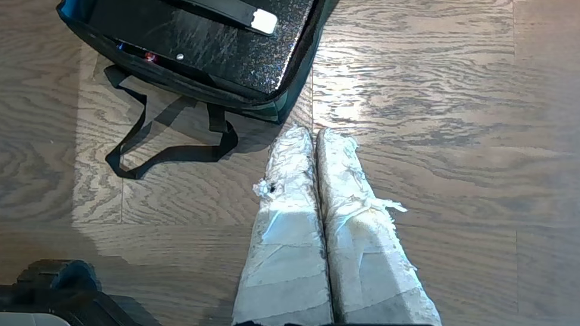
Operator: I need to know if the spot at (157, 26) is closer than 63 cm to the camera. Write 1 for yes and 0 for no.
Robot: 1
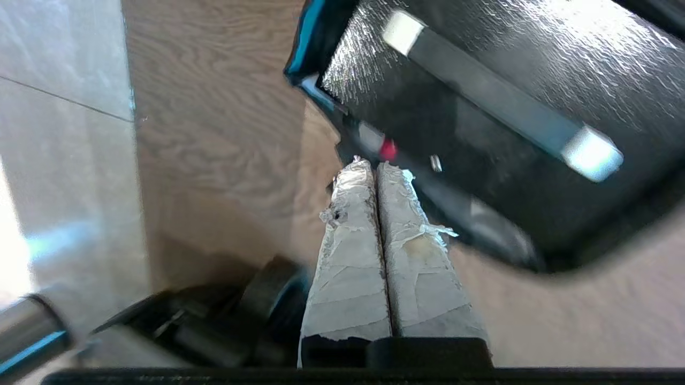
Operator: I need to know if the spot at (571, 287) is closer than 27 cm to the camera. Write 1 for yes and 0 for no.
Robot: 0
